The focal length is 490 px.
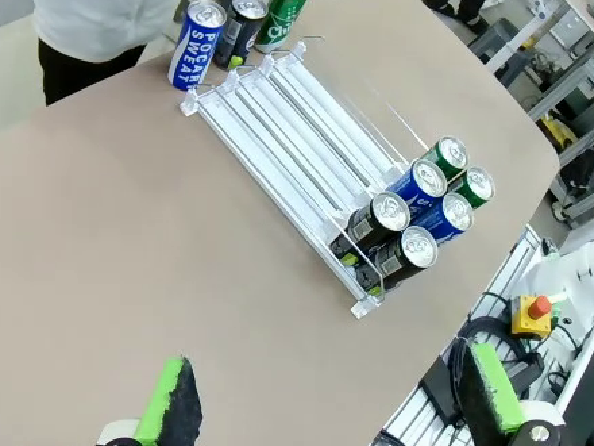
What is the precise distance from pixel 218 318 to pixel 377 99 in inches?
19.18

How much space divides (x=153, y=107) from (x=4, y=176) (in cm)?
22.6

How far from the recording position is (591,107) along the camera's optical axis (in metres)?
2.25

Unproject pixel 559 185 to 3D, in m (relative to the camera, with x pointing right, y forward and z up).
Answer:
(1.442, 2.412, 0.215)

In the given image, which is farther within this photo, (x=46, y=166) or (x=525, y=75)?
(x=525, y=75)

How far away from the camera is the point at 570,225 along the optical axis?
242.4cm

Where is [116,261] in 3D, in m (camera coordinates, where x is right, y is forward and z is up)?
(-0.211, 0.544, -0.044)

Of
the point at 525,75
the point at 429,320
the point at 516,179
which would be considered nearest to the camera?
the point at 429,320

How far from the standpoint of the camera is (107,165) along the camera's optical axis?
1.929 feet

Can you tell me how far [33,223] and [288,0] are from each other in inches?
18.71

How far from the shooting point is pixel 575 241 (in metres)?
2.23

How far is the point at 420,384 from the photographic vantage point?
2.632 feet

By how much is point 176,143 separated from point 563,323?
0.87 metres

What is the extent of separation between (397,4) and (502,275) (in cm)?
64.5

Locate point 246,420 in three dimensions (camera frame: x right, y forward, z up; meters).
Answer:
(-0.059, 0.525, -0.226)

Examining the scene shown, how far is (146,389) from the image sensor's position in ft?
1.63

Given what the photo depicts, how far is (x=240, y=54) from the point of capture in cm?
70.8

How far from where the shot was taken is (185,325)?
545mm

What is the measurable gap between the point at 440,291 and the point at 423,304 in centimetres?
4.5

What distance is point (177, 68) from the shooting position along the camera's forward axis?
0.65 meters

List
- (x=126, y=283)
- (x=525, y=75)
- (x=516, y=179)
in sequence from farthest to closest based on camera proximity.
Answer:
(x=525, y=75), (x=516, y=179), (x=126, y=283)

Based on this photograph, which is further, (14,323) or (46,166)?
(46,166)

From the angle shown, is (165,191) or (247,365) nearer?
(247,365)
